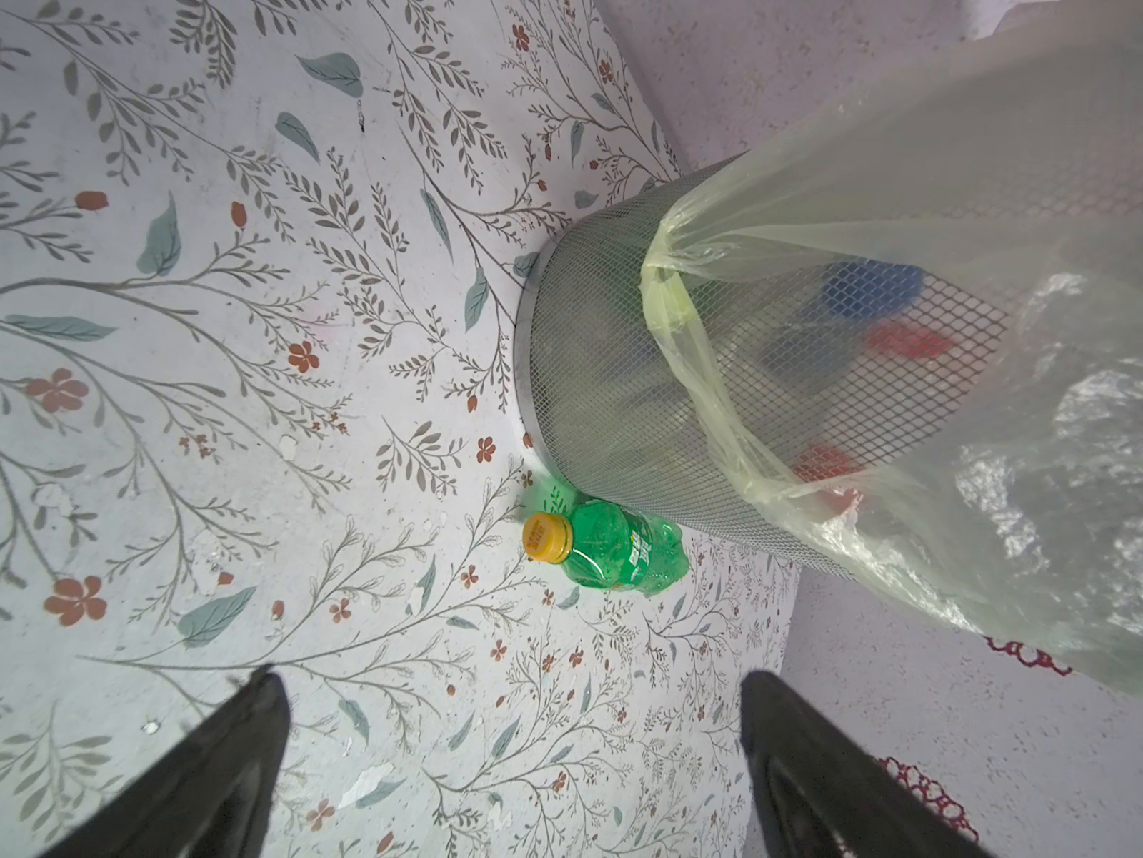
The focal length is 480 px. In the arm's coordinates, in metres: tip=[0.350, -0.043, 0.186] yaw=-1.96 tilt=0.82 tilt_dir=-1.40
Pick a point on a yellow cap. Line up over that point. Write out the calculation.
Yellow cap: pixel (548, 534)
Going straight down, the gripper lands at: (269, 518)
Gap right in the image ≈ 0.151 m
Gap up in the image ≈ -0.030 m
Image right, in the arm's axes = (cos(yaw), sin(yaw)) = (cos(-1.96), sin(-1.96)) = (-0.379, -0.925)
Image up, in the arm's axes = (-sin(yaw), cos(yaw)) = (0.925, -0.379)
Move = gap right * image right + gap up * image up = 0.151 * (-0.379, -0.925) + (-0.030) * (0.925, -0.379) = (-0.085, -0.128) m
Goal = tip + move = (0.350, -0.043) + (-0.085, -0.128) = (0.265, -0.171) m
Distance to move = sqrt((-0.085)^2 + (-0.128)^2) = 0.154 m
Lined up already (within 0.02 m)? 0.154 >= 0.02, so no
